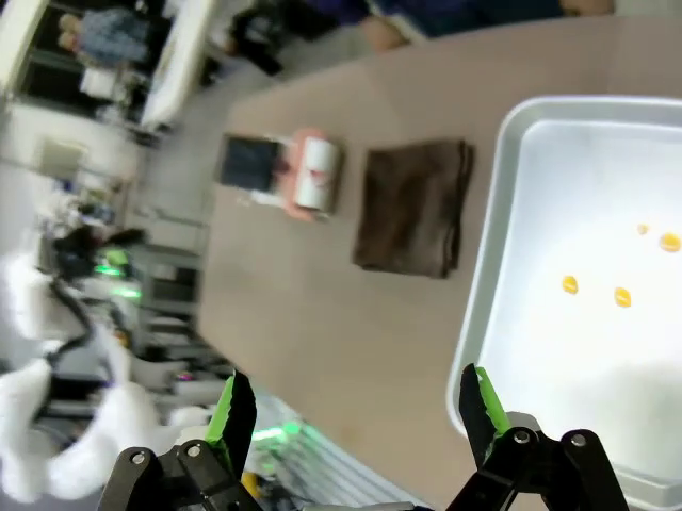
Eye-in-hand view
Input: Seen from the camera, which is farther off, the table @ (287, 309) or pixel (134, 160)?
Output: Pixel (134, 160)
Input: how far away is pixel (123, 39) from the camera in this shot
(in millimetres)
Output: 2517 millimetres
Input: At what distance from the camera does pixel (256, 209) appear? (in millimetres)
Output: 771 millimetres
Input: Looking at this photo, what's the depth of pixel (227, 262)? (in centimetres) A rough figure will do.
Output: 84 centimetres
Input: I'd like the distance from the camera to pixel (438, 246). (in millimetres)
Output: 423 millimetres
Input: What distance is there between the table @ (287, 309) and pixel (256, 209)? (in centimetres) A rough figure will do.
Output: 23 centimetres
